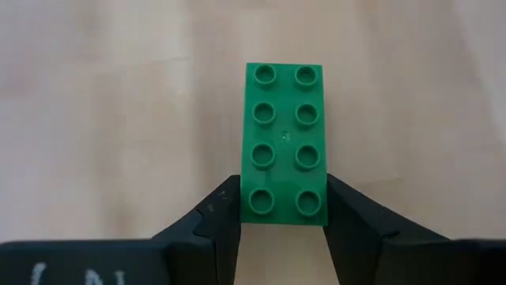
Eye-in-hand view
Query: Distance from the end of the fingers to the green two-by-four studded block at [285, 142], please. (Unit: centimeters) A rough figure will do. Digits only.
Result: 3
